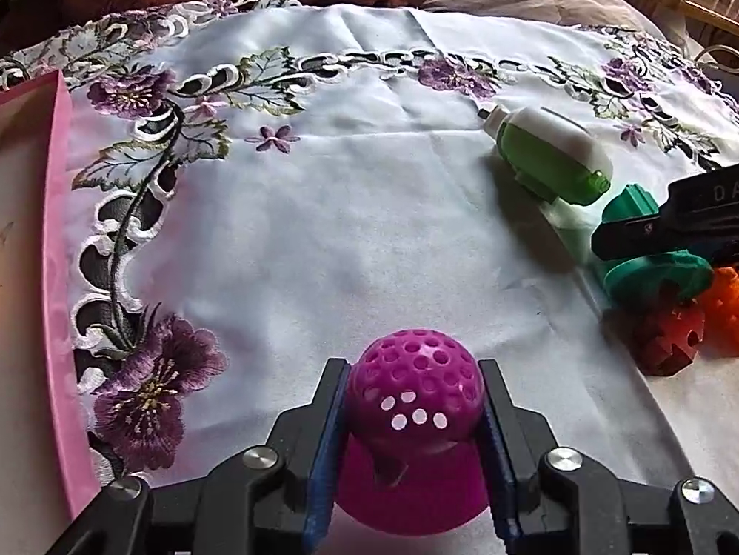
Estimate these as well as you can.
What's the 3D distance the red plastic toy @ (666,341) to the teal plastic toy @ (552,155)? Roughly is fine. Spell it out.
one hundred three millimetres
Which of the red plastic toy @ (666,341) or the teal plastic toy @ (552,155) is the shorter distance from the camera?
the red plastic toy
